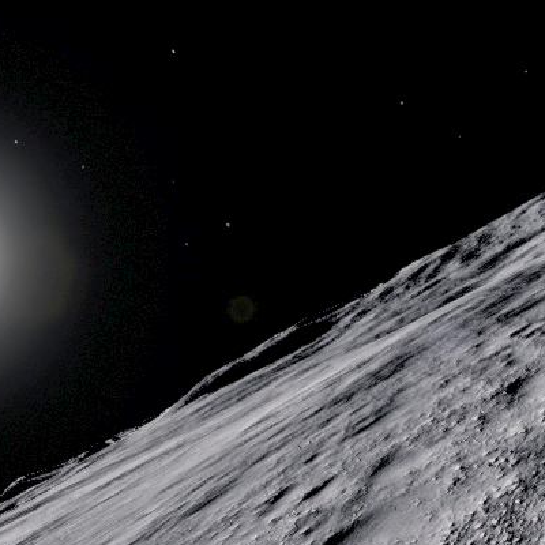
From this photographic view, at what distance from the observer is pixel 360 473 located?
5.84 meters

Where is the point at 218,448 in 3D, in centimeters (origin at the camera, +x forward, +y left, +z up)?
(1687, 204, -705)

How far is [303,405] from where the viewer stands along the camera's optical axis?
1606cm

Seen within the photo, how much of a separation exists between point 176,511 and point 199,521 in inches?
93.8

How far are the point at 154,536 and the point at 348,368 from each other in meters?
12.6

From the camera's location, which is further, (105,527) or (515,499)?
(105,527)

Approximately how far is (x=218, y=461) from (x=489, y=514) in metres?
12.1

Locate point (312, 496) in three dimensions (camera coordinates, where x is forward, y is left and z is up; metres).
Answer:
(6.00, -0.60, -3.31)

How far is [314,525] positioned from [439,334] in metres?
11.4

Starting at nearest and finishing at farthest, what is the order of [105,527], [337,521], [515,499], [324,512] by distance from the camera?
[515,499] < [337,521] < [324,512] < [105,527]

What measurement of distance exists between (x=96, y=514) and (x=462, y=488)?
17.8 metres

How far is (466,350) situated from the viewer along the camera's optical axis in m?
9.78

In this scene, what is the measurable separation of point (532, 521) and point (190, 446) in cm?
2344

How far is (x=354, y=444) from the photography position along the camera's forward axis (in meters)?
7.35

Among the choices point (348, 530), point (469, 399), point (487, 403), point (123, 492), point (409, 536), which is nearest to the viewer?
point (409, 536)

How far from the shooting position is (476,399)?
6120mm

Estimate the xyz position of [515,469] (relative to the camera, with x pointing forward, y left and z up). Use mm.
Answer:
(3684, -2316, -1885)

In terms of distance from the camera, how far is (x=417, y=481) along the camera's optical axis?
15.0ft

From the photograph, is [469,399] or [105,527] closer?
[469,399]

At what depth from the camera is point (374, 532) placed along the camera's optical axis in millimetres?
4048

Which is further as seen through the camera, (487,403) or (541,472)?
(487,403)

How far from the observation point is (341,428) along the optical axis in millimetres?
9144

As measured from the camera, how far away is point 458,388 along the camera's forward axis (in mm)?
7160
